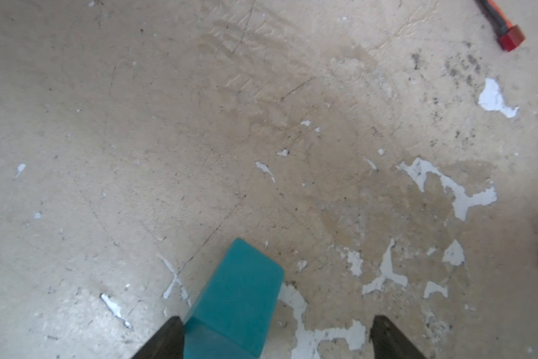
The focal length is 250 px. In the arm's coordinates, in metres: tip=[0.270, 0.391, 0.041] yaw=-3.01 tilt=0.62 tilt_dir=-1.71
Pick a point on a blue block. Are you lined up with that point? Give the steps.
Blue block: at (229, 316)
Going straight down, the gripper lands at: (271, 324)
Gap right in the picture ≈ -0.016 m
Gap up in the picture ≈ 0.005 m
Picture right, in the arm's axes = (cos(yaw), sin(yaw)) = (cos(-3.01), sin(-3.01)) = (-0.991, -0.131)
Picture up, in the arm's axes = (-sin(yaw), cos(yaw)) = (0.131, -0.991)
Move = gap right × picture right + gap up × picture up = -0.016 × (-0.991, -0.131) + 0.005 × (0.131, -0.991) = (0.017, -0.003) m
Goal = tip + move = (0.270, 0.391) + (0.017, -0.003) = (0.287, 0.388) m
Length of the move = √(0.017² + (-0.003)²) = 0.017 m
Lined up (within 0.02 m)? 0.017 < 0.02, so yes
